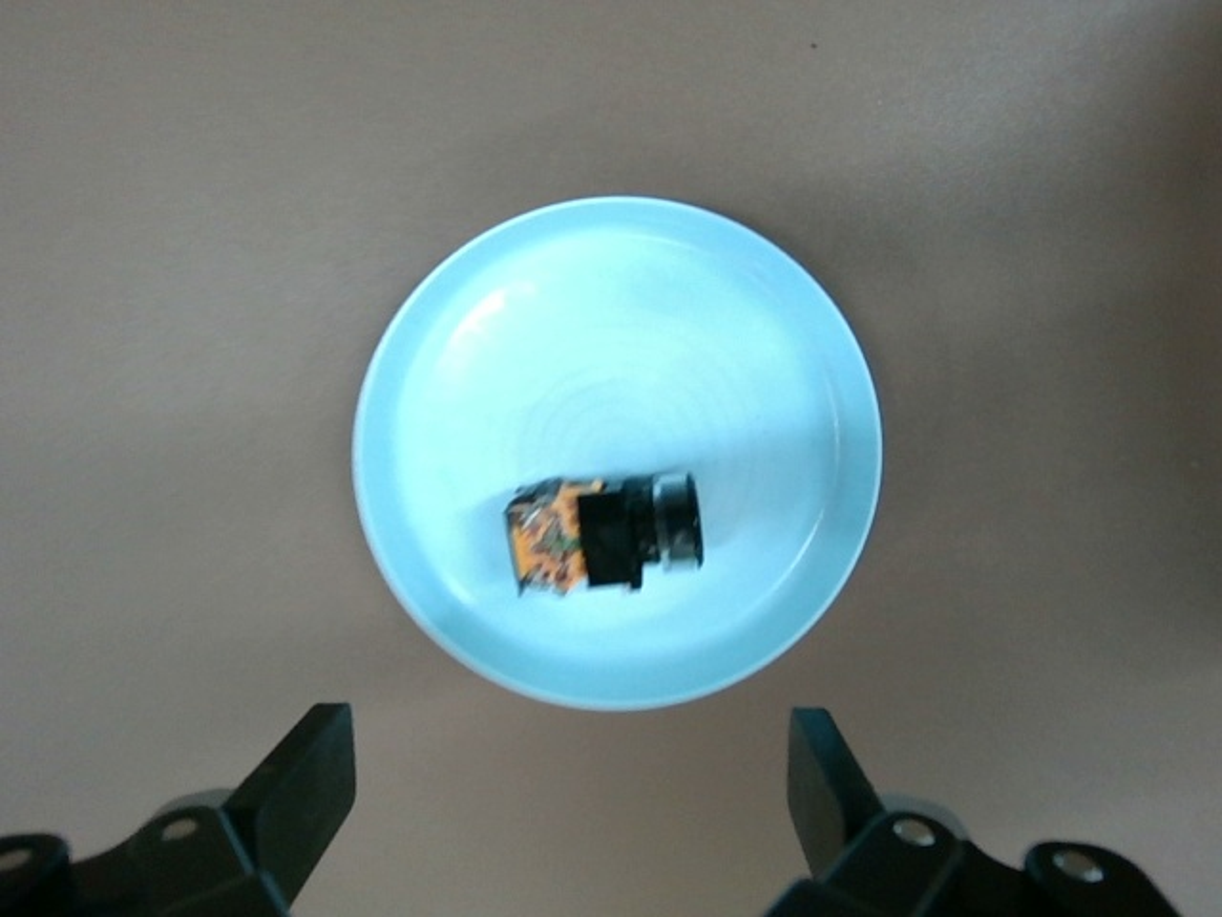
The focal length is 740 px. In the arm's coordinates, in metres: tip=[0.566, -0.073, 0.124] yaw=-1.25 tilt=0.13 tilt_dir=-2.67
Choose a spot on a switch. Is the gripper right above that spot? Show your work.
Switch: at (604, 535)
Going straight down, the gripper lands at: (581, 587)
Error right in the picture: about 0.008 m
Error up in the picture: about 0.018 m
Picture right, in the arm's axes = (cos(yaw), sin(yaw)) = (cos(-1.25), sin(-1.25)) = (0.315, -0.949)
Picture up, in the arm's axes = (-sin(yaw), cos(yaw)) = (0.949, 0.315)
Move = error right * picture right + error up * picture up = 0.008 * (0.315, -0.949) + 0.018 * (0.949, 0.315) = (0.020, -0.002) m
Goal = tip + move = (0.566, -0.073) + (0.020, -0.002) = (0.586, -0.075) m
Length of the move = sqrt(0.020^2 + (-0.002)^2) = 0.02010 m
Lined up (within 0.02 m)? 0.02010 >= 0.02, so no
